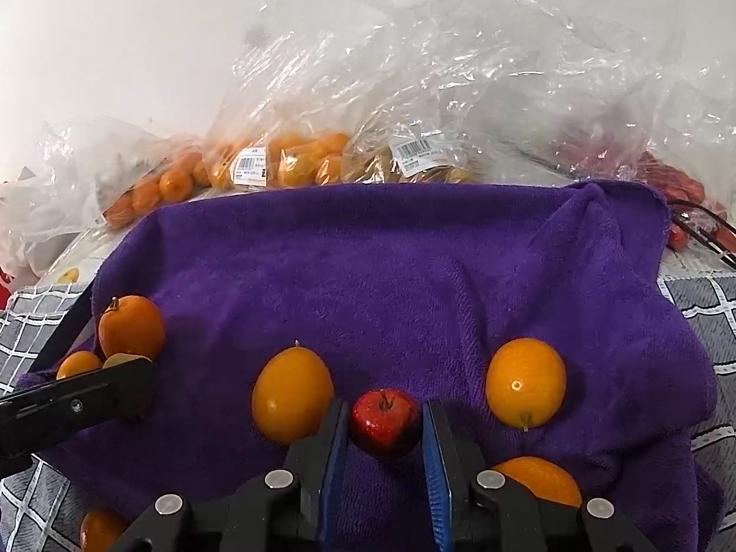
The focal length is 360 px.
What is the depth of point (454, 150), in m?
0.24
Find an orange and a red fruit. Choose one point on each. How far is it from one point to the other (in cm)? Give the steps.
Orange: pixel (526, 370), depth ≈ 11.8 cm
Red fruit: pixel (385, 418), depth ≈ 11.0 cm
Gap across the image ≈ 5.0 cm
Depth gap = 11.8 - 11.0 = 0.8 cm
Total distance = √(gap across the image² + depth gap²) = √(5.0² + 0.8²) = 5.1 cm
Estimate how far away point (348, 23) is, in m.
0.24
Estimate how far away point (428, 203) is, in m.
0.21
